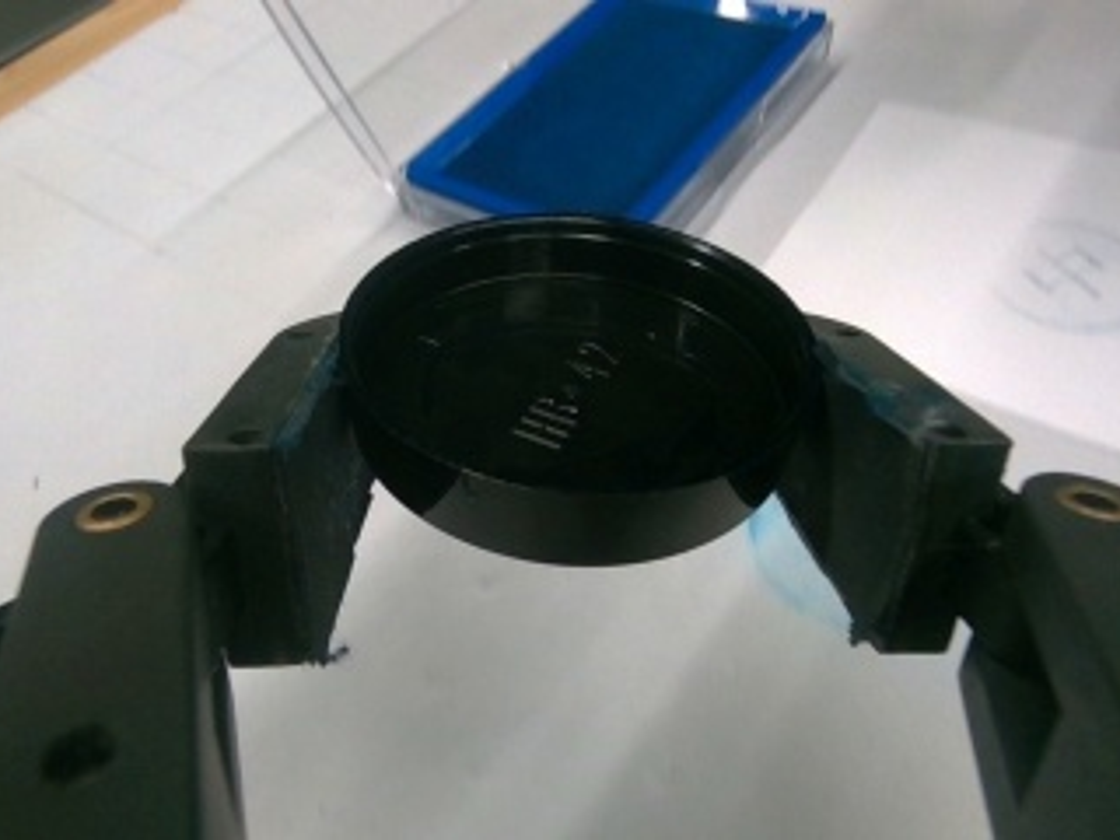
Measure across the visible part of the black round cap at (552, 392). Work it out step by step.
True size ~ 5.5 cm
Edges: (344, 392), (817, 392)
Size in the image = 817 - 344 = 473 px
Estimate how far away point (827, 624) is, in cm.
15.8
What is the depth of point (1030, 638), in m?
0.065
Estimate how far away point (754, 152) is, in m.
0.249
